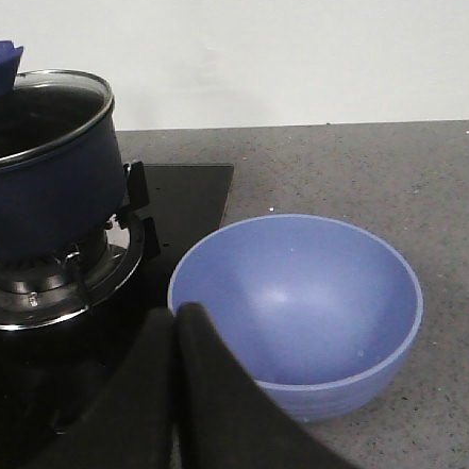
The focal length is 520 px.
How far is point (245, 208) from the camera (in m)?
0.52
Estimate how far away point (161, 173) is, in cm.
59.0
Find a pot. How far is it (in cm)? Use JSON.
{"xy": [11, 157], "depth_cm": 34.3}
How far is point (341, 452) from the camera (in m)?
0.30
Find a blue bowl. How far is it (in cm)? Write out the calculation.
Position in the image: (314, 303)
Opposite edges: (225, 227), (392, 377)
Size in the image = √((392 − 225)² + (377 − 227)²) = 224 px
Real size ≈ 14.6 cm
Distance = focal length × real size ÷ size in the image = 520 × 14.6 ÷ 224 = 33.9 cm
